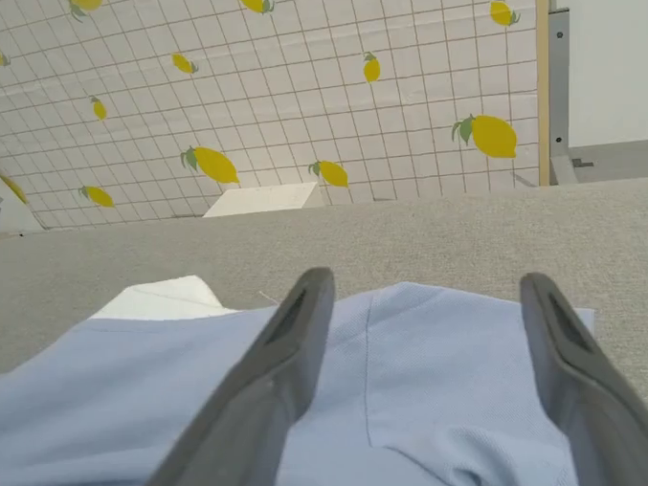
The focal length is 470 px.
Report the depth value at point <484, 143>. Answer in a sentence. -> The camera is 0.854 m from point <484, 143>.
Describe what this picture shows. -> A gripper's two grey fingers reach over a light blue cloth on a grey surface, with a lemon-patterned grid backdrop behind.
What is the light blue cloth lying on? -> A grey surface
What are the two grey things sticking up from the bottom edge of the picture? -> They look like the two fingers of a gripper.
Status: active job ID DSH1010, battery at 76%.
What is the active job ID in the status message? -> The active job ID is DSH1010.
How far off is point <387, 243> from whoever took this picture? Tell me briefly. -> Close to 0.366 m.
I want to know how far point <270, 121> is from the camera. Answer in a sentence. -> The camera is 0.965 m from point <270, 121>.
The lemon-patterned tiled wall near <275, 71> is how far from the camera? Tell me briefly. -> Looks like 0.899 m.
